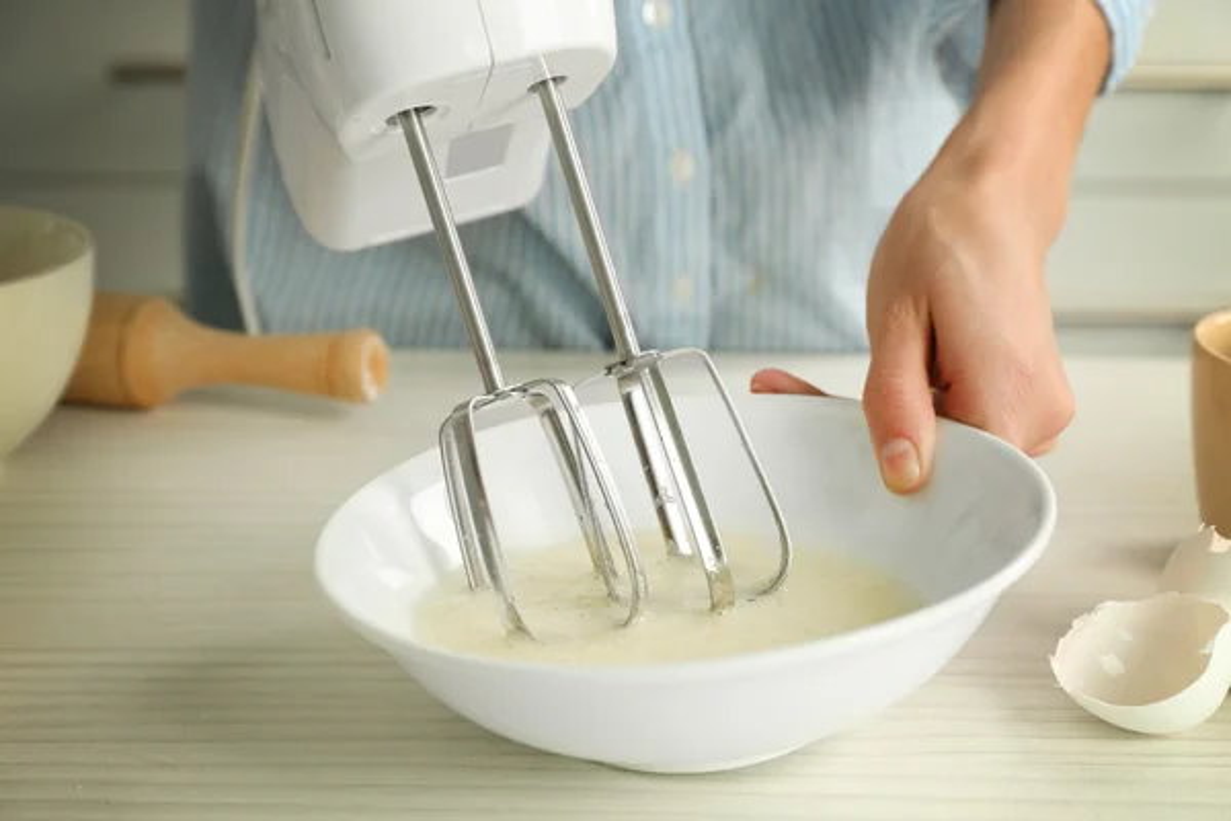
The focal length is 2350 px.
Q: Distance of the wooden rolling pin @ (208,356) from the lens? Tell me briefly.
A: 36.3 in.
